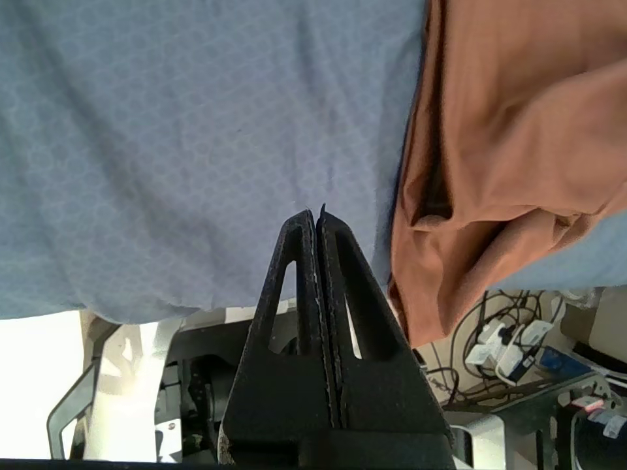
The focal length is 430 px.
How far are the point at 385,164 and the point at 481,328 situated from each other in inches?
51.52

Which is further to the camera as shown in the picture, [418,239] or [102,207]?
[418,239]

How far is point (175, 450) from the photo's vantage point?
66.3cm

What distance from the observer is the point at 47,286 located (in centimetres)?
19.9

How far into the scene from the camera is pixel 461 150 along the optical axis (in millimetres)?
257

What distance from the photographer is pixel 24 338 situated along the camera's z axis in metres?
0.51

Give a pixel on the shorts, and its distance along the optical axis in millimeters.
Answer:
(545, 130), 273 millimeters

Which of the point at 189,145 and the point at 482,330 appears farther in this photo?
the point at 482,330

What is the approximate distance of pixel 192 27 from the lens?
0.610ft

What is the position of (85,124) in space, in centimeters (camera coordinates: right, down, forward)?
(-9.3, -4.5, 16.5)

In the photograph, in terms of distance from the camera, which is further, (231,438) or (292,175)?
(292,175)

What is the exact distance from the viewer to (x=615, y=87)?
307 mm

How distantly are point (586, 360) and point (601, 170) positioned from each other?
60.23 inches

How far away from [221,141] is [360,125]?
82 mm

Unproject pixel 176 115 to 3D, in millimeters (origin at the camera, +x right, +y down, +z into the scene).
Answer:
(-63, -55, 191)

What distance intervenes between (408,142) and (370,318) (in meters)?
0.19

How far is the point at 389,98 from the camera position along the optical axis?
0.25m

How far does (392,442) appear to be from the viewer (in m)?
0.07
